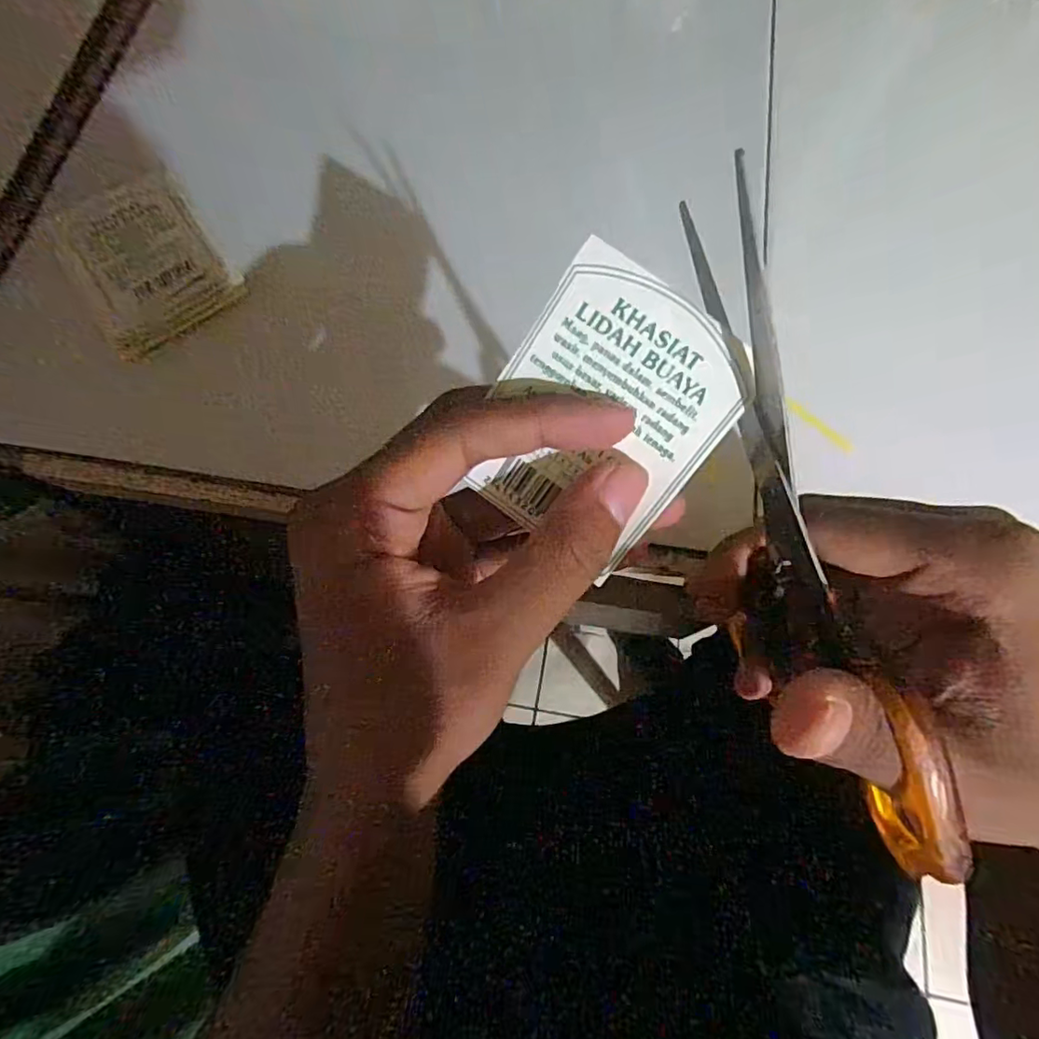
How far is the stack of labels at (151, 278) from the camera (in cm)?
28.9
